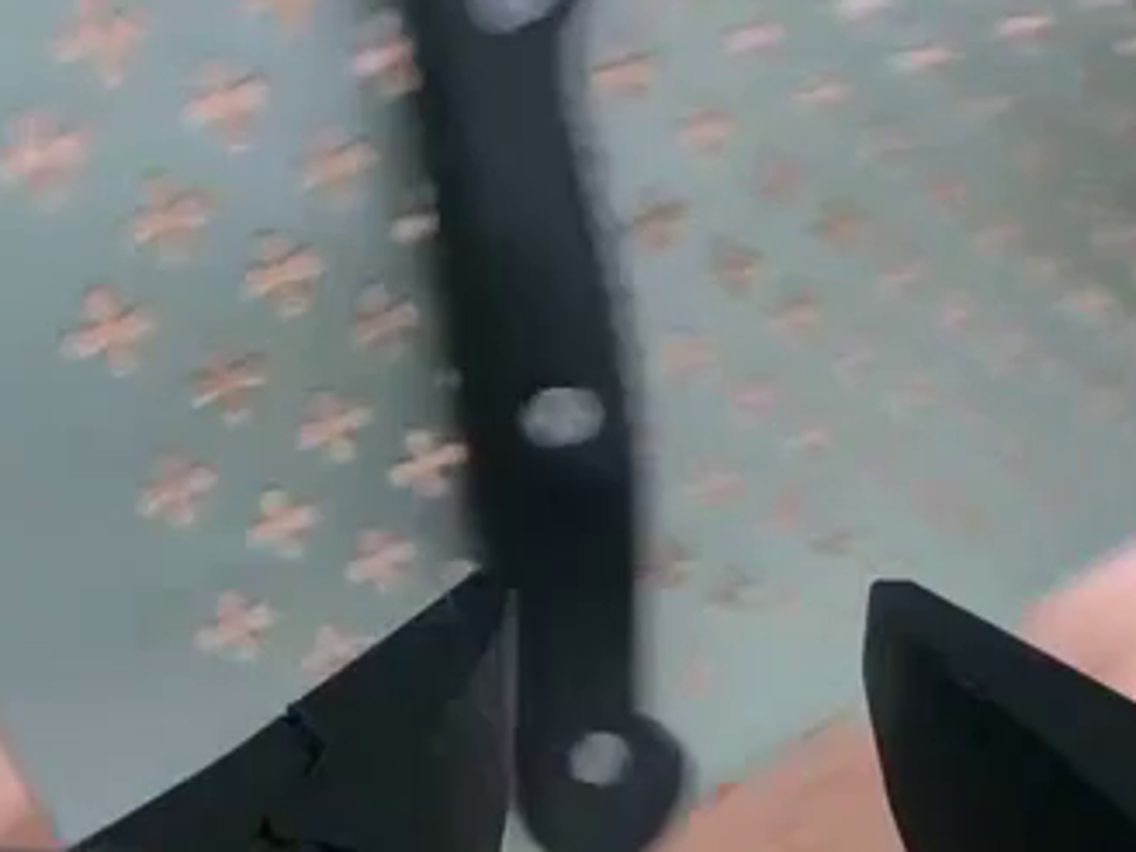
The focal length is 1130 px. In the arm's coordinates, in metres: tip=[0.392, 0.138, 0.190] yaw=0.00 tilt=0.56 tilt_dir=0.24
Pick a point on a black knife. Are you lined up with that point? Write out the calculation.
Black knife: at (524, 406)
Spot straight below the gripper: (605, 593)
Gap right in the image ≈ -0.009 m
Gap up in the image ≈ 0.021 m
Image right, in the arm's axes = (cos(yaw), sin(yaw)) = (cos(0.00), sin(0.00)) = (1.000, 0.000)
Image up, in the arm's axes = (-sin(yaw), cos(yaw)) = (0.000, 1.000)
Move = gap right × image right + gap up × image up = -0.009 × (1.000, 0.000) + 0.021 × (0.000, 1.000) = (-0.009, 0.021) m
Target = tip + move = (0.392, 0.138) + (-0.009, 0.021) = (0.383, 0.159) m
Length of the move = √((-0.009)² + 0.021²) = 0.023 m
Lined up (within 0.02 m)? 0.023 ≥ 0.02, so no
